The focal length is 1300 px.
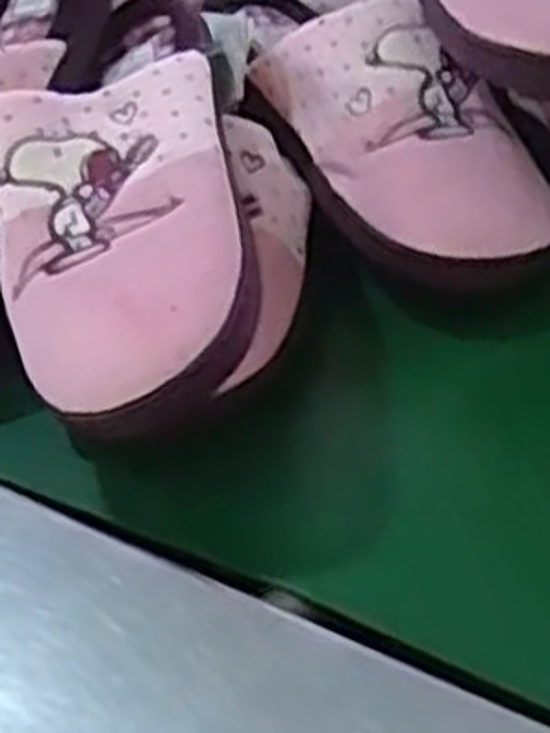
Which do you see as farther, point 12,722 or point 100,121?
point 100,121

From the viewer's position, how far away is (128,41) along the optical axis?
2.014 feet

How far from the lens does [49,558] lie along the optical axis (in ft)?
1.470

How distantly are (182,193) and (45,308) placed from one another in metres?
0.066

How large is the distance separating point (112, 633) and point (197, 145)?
0.609 ft

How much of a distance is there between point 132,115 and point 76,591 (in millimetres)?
192

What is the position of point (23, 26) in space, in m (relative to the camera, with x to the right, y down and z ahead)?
(-0.124, -0.167, 0.626)

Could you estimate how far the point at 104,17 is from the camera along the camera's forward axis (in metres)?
0.604

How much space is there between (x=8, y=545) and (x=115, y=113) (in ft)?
0.581

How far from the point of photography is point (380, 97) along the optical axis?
0.562m

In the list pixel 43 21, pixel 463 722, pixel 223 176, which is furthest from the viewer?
pixel 43 21

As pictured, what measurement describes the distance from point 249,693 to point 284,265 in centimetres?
21.8

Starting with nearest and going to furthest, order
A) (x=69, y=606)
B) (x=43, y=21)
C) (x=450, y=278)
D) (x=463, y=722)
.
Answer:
(x=463, y=722), (x=69, y=606), (x=450, y=278), (x=43, y=21)

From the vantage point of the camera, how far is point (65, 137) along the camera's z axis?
505 mm

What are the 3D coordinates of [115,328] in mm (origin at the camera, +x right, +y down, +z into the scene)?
(-56, -13, 456)

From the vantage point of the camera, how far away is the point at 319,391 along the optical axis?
52.2cm

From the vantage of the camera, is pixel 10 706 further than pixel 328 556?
No

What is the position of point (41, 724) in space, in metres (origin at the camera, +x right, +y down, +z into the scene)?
(-0.071, 0.108, 0.399)

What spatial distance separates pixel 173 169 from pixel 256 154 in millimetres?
88

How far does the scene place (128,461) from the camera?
1.727 ft

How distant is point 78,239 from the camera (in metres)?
0.476

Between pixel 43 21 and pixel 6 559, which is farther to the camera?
pixel 43 21

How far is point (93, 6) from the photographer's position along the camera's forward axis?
1.963 feet
